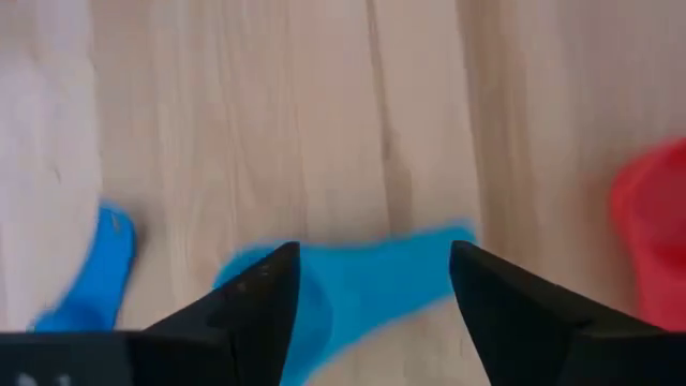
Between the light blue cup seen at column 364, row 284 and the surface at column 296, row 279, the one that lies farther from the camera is the light blue cup seen at column 364, row 284.
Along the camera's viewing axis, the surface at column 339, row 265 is 7in out.
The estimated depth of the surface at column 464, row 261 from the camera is 4in.
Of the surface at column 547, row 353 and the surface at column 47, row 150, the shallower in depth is the surface at column 547, row 353.
